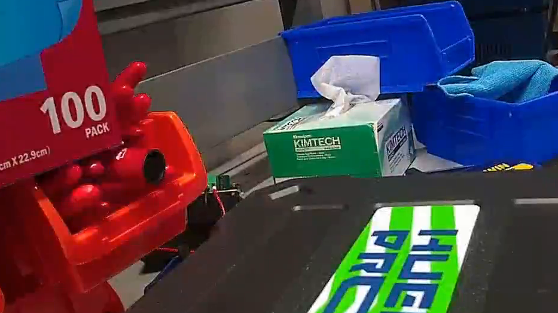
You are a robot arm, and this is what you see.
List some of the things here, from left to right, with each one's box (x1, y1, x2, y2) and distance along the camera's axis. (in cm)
1. cleaning cloth box: [264, 55, 414, 179]; 54.4 cm
2. blue plastic bin: [282, 1, 475, 99]; 56.3 cm

